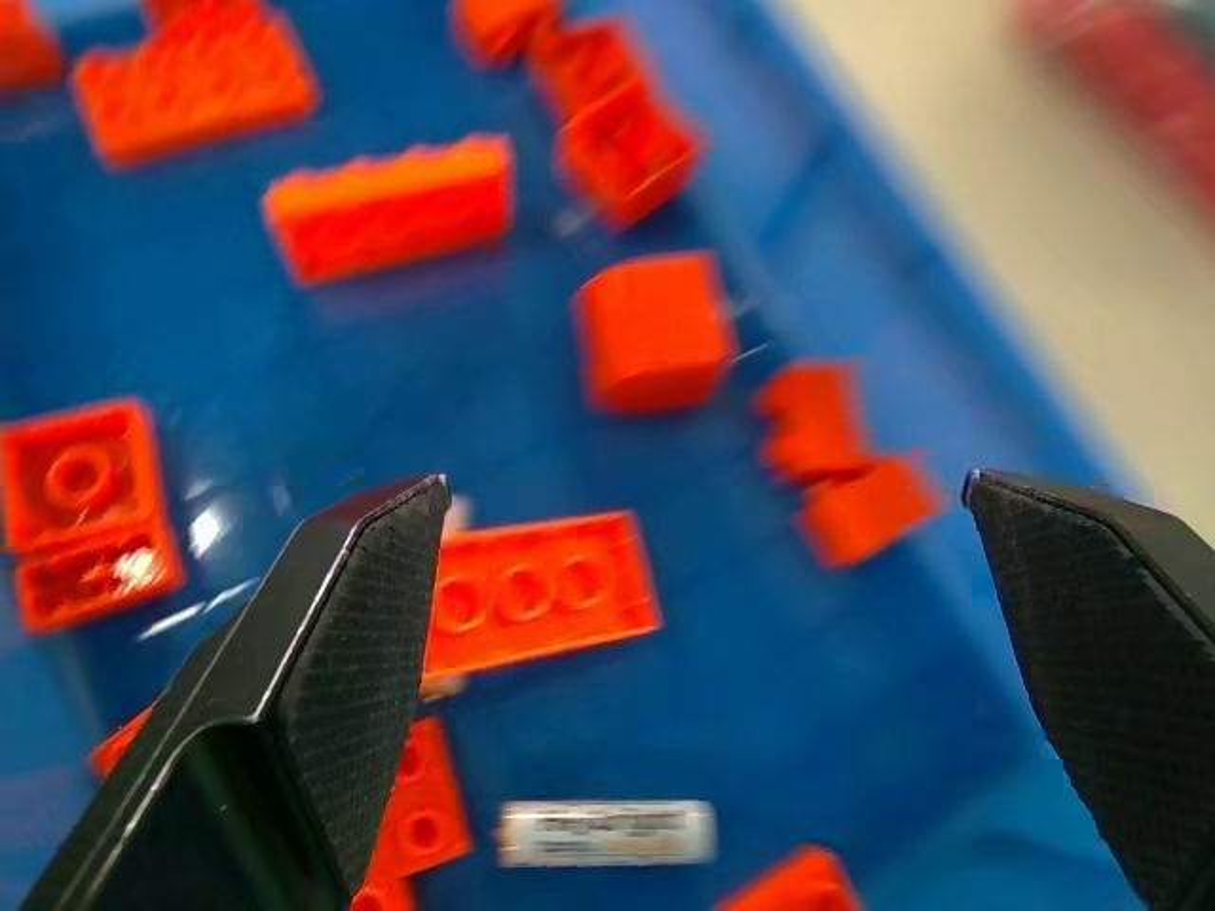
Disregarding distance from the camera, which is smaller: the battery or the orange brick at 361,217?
battery
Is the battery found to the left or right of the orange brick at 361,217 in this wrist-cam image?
right
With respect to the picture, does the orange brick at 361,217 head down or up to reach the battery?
down
